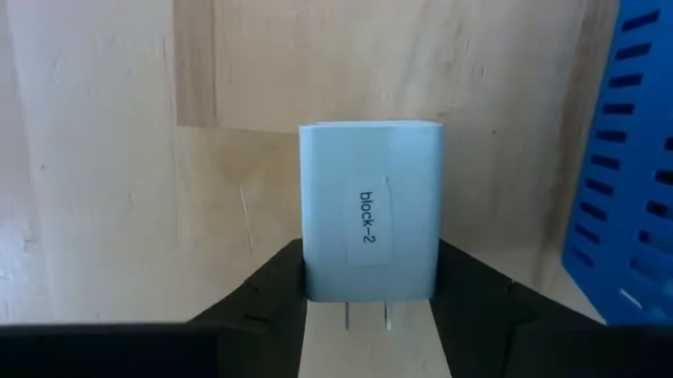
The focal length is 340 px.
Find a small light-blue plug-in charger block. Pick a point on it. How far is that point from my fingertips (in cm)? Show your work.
Where the fingertips would meet: at (371, 251), depth ≈ 11.0 cm
Small light-blue plug-in charger block: at (370, 159), depth ≈ 8.1 cm
Forward = object depth - fingertip depth = 8.1 - 11.0 = -2.9 cm
Right of the fingertips ≈ -0.3 cm
Down from the fingertips ≈ -2.7 cm
Total distance = sqrt(forward^2 + right^2 + down^2) = sqrt((-2.9)^2 + (-0.3)^2 + (-2.7)^2) = 4.0 cm
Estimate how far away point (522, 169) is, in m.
0.105
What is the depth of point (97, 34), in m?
0.092
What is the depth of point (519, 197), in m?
0.108
